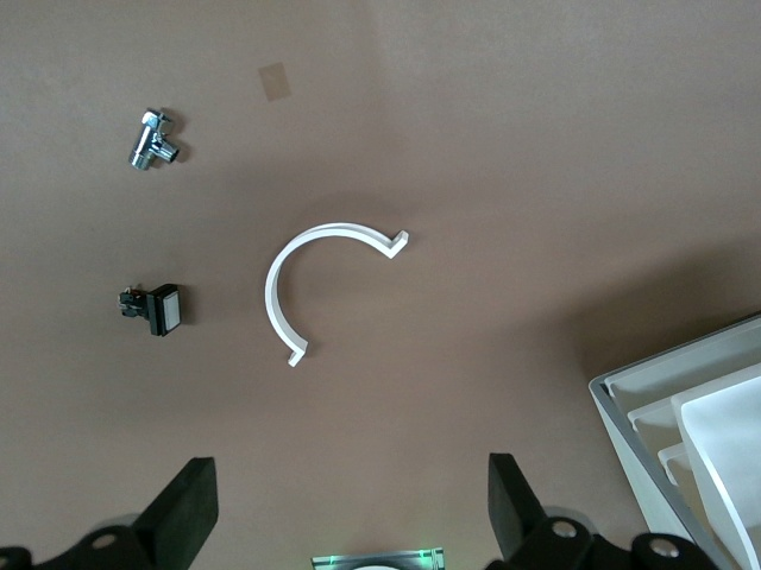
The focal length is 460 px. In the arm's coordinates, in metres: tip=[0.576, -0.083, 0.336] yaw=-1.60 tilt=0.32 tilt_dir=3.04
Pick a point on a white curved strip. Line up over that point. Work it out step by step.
White curved strip: at (365, 234)
Going straight down, the gripper lands at: (380, 218)
Gap right in the image ≈ -0.015 m
Gap up in the image ≈ -0.012 m
Image right, in the arm's axes = (cos(yaw), sin(yaw)) = (cos(-1.60), sin(-1.60)) = (-0.029, -1.000)
Image up, in the arm's axes = (-sin(yaw), cos(yaw)) = (1.000, -0.029)
Move = gap right * image right + gap up * image up = -0.015 * (-0.029, -1.000) + (-0.012) * (1.000, -0.029) = (-0.012, 0.015) m
Goal = tip + move = (0.576, -0.083) + (-0.012, 0.015) = (0.564, -0.068) m
Length of the move = sqrt((-0.012)^2 + 0.015^2) = 0.019 m
Lined up before the move (within 0.02 m)? 0.019 < 0.02, so yes
